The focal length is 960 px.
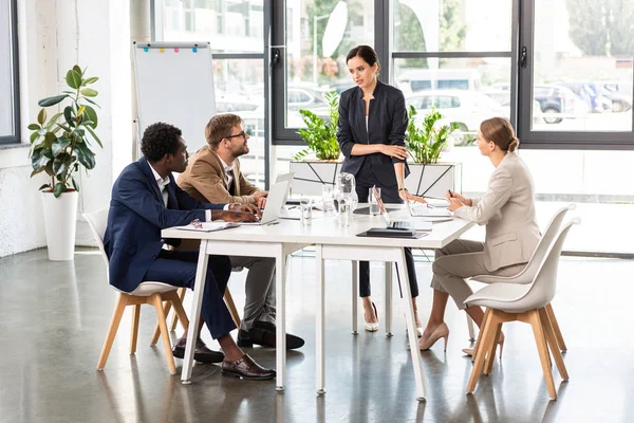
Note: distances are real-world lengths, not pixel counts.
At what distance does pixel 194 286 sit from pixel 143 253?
13.7 inches

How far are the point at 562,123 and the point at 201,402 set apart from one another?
5.12 m

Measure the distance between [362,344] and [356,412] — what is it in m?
1.21

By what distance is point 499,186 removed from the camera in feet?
15.2

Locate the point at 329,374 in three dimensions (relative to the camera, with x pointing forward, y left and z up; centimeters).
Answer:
(469, -6, -80)

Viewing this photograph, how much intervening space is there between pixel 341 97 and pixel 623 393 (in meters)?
2.47

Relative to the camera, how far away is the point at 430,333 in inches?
202

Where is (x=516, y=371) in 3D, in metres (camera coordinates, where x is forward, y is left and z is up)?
(4.73, -0.98, -0.79)

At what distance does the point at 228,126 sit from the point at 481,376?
73.2 inches

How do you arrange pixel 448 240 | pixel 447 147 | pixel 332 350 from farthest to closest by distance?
pixel 447 147, pixel 332 350, pixel 448 240

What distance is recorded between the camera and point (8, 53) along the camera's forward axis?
8.42 meters

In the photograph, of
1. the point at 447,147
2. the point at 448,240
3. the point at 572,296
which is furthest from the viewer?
the point at 447,147

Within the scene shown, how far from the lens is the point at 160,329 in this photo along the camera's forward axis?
498 centimetres

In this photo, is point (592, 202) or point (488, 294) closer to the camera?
point (488, 294)

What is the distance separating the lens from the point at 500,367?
4.81 metres

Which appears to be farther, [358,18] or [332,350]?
[358,18]

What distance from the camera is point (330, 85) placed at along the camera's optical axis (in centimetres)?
884

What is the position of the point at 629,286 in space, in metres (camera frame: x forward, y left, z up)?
(6.94, -2.25, -0.54)

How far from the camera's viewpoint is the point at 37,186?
8.68 meters

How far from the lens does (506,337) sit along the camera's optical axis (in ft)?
17.8

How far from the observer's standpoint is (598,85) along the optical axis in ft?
27.0

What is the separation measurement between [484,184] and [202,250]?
462cm

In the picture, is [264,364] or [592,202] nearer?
[264,364]
